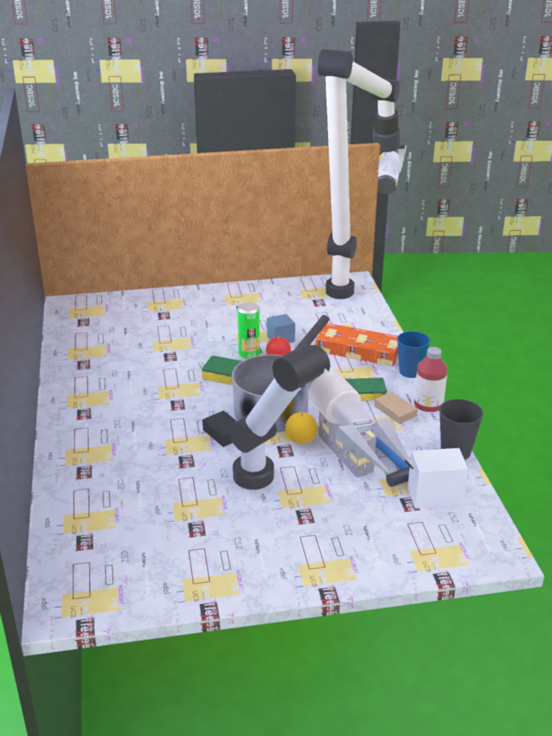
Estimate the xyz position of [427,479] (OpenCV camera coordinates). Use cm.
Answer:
(28.7, 21.2, 177.2)

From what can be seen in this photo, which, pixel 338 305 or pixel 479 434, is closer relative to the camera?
pixel 338 305

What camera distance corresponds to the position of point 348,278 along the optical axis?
8.266 ft

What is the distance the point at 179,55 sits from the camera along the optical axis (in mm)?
4277

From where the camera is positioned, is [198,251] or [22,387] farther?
[198,251]

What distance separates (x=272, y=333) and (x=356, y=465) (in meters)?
0.554

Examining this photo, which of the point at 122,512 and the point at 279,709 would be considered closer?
the point at 122,512

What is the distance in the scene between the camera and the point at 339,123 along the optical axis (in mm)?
2197

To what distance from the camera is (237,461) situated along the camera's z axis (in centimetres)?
187.6

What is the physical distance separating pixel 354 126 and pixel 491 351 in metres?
1.118

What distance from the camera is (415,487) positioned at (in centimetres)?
180.0

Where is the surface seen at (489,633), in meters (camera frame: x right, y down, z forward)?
(0.620, 0.770, 2.706)

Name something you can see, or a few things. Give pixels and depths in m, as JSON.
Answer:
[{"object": "can", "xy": [249, 330], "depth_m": 2.217}, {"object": "bottle", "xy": [430, 382], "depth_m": 2.038}]

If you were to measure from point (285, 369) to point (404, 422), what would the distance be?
51.8 centimetres

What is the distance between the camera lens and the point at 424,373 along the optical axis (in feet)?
6.675

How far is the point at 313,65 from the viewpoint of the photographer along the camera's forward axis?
14.166 feet

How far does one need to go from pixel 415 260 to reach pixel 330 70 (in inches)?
108.06

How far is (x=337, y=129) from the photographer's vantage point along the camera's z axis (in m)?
2.206
